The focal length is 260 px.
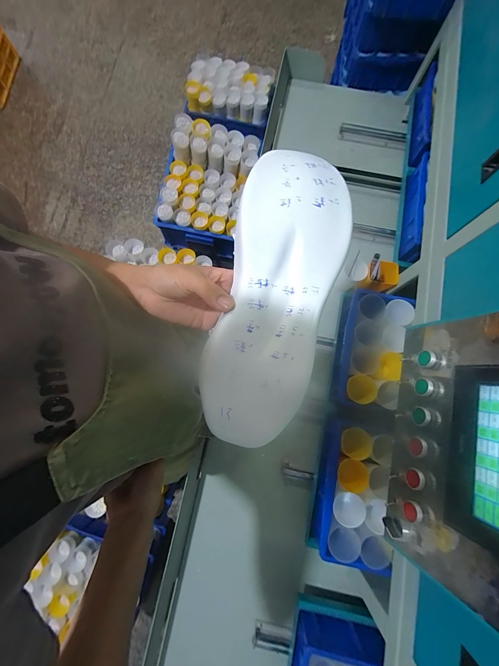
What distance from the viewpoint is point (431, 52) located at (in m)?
0.75

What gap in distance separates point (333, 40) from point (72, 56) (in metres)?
1.47

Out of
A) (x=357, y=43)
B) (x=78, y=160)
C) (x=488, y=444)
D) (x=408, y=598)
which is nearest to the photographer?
(x=488, y=444)

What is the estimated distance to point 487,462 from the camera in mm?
304

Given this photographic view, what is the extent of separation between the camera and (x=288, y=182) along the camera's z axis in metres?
0.27

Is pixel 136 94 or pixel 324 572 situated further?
pixel 136 94

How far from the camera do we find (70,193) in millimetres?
1373

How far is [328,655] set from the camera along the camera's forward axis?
48.8cm

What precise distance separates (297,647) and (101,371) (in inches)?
27.29

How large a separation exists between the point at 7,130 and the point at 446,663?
7.697 ft

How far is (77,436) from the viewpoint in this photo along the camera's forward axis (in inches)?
7.65

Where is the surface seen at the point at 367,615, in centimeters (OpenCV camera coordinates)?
(25.1, 59.9, 56.3)

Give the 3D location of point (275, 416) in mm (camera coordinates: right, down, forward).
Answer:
(23, 74, 235)

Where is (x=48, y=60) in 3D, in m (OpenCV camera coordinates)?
(-1.084, -1.468, 1.431)

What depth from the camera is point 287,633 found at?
1.987 ft

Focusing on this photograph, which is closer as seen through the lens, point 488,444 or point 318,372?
point 488,444

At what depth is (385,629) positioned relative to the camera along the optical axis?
482 mm

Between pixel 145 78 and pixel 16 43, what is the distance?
66.9 centimetres

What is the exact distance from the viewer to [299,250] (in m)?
0.26

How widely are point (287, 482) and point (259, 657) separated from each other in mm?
355

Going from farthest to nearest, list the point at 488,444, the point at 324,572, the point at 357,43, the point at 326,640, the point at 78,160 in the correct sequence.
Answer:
the point at 78,160
the point at 357,43
the point at 324,572
the point at 326,640
the point at 488,444

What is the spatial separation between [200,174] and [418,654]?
1.28 m
